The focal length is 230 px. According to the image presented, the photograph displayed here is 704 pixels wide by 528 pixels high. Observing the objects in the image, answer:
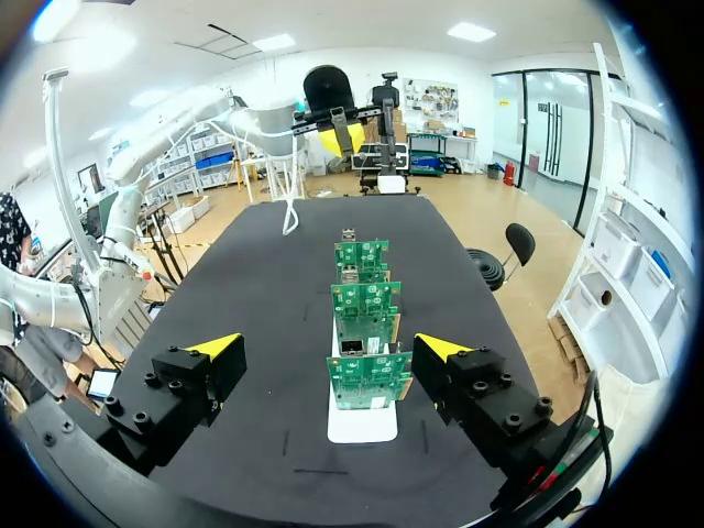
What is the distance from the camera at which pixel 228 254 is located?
569 mm

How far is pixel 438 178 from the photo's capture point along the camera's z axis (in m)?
3.534

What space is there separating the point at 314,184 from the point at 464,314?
3.473 meters

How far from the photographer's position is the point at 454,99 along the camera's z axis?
10.668ft

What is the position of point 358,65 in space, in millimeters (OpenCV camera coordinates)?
(346, -3406, 3065)

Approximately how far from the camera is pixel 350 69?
312.4cm

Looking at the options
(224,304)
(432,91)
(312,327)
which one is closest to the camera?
(312,327)

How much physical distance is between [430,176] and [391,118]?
5.866 feet

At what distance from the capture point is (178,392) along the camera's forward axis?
1.99 inches

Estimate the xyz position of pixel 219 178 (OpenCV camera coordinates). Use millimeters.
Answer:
(-2493, -1657, 4231)

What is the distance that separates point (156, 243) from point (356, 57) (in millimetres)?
4164

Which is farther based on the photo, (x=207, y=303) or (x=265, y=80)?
(x=265, y=80)

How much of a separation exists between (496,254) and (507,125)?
11.257 feet

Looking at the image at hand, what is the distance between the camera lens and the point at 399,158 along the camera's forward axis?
131.03 inches

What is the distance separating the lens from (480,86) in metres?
2.981

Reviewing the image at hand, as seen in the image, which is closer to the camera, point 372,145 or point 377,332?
point 377,332

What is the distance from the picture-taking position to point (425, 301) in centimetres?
37.6

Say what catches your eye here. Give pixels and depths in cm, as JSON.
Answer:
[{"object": "network port", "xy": [350, 347], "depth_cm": 15.2}]
